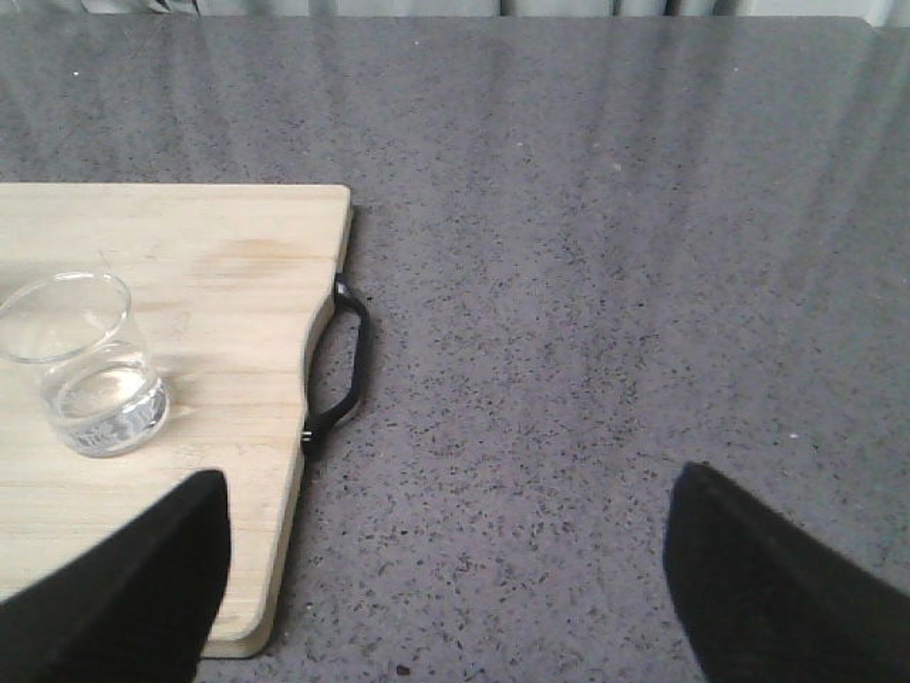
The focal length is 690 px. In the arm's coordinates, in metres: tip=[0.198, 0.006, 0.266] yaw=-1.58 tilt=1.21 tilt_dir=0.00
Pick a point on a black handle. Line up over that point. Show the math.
Black handle: at (317, 423)
Spot straight below the gripper: below the picture
Offset right in the picture ≈ -0.067 m
Offset up in the picture ≈ 0.134 m
Picture right, in the arm's axes = (cos(yaw), sin(yaw)) = (cos(-1.58), sin(-1.58)) = (-0.009, -1.000)
Picture up, in the arm's axes = (-sin(yaw), cos(yaw)) = (1.000, -0.009)
Move = offset right × picture right + offset up × picture up = -0.067 × (-0.009, -1.000) + 0.134 × (1.000, -0.009) = (0.135, 0.066) m
Target = tip + move = (0.198, 0.006) + (0.135, 0.066) = (0.333, 0.072) m
Distance to move = √(0.135² + 0.066²) = 0.150 m
Lined up before the move (within 0.02 m)? 0.150 ≥ 0.02, so no
